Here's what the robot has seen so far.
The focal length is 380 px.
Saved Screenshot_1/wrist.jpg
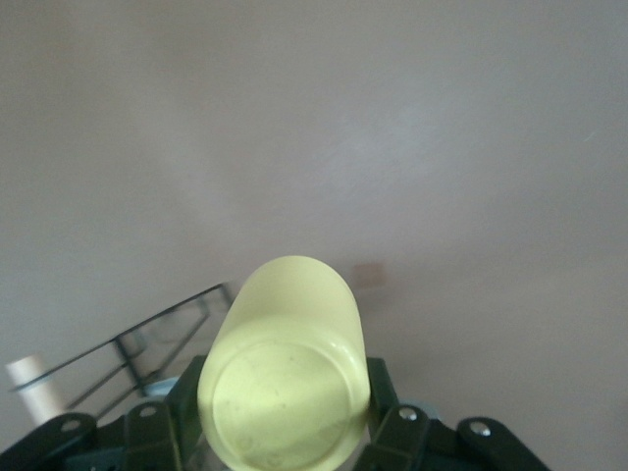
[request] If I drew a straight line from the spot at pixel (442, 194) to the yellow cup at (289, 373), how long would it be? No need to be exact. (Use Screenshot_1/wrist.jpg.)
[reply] 0.28 m
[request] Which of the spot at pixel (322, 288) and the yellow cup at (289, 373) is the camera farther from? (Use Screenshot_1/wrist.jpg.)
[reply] the spot at pixel (322, 288)
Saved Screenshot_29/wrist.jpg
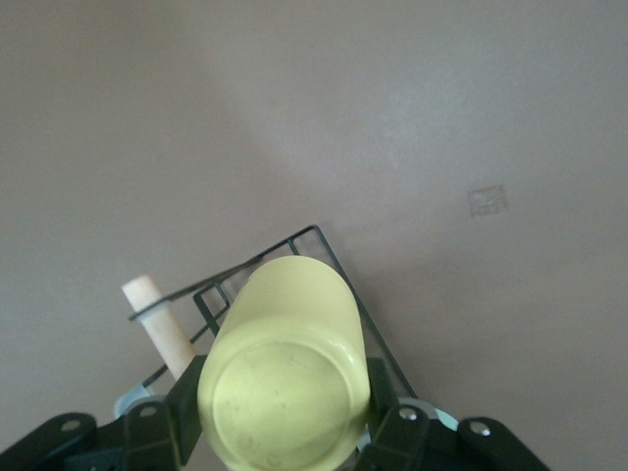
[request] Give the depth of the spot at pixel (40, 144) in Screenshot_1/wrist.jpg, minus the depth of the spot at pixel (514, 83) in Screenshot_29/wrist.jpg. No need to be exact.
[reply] 0.09 m
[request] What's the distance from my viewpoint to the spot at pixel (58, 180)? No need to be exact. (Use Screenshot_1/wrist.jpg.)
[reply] 0.39 m
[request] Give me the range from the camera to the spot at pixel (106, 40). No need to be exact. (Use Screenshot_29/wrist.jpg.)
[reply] 0.35 m
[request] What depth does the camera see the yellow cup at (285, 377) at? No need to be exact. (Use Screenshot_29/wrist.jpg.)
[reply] 0.12 m
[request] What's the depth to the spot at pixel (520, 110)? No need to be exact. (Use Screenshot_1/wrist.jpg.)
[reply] 0.34 m
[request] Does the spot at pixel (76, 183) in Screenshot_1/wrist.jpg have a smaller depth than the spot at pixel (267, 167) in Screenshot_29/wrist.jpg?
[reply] nope
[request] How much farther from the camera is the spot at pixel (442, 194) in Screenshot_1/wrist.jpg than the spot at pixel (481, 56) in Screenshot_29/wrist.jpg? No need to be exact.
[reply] 0.05 m
